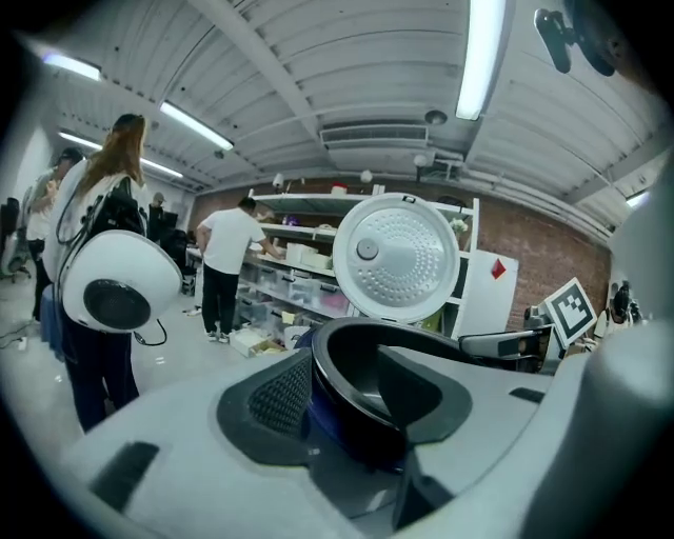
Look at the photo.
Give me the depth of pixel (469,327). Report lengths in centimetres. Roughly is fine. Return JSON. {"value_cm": 119}
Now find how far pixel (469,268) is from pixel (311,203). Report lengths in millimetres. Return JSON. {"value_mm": 1914}
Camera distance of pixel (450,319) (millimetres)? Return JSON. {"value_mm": 1357}
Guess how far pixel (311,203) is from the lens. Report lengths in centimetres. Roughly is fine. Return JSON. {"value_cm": 197}
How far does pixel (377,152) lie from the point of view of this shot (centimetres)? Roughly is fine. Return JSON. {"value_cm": 164}
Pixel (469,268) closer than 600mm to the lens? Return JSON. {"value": false}
